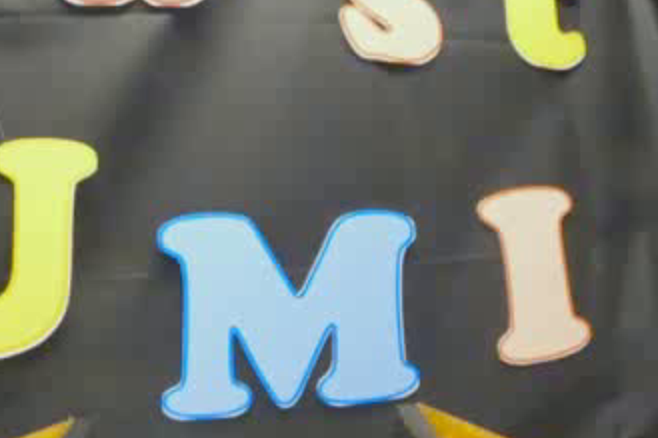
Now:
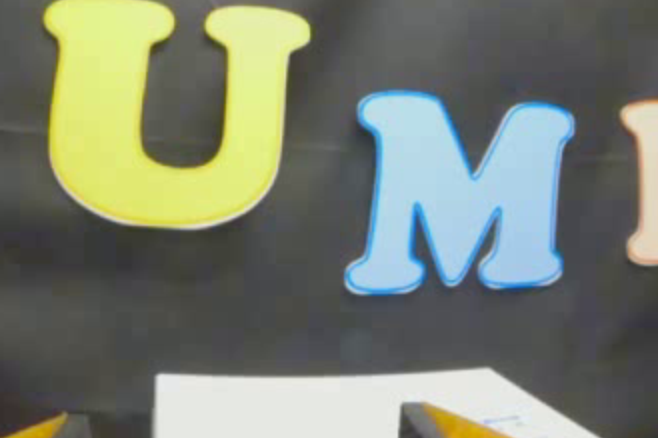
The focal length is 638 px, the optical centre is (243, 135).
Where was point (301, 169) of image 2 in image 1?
[103, 298]
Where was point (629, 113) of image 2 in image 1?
[486, 205]
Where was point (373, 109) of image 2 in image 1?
[174, 234]
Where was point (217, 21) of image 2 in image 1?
[3, 155]
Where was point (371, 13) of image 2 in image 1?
[172, 131]
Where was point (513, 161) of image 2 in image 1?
[343, 273]
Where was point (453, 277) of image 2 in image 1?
[286, 398]
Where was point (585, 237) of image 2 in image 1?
[446, 340]
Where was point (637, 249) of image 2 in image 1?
[509, 349]
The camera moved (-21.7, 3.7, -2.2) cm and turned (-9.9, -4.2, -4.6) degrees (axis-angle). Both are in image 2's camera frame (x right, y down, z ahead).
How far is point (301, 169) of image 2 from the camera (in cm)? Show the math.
In image 1: (103, 298)
Lens distortion: too large to triangulate
Estimated depth: about 85.6 cm
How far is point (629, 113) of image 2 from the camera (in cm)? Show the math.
In image 1: (486, 205)
Lens distortion: too large to triangulate
Estimated depth: about 94.2 cm
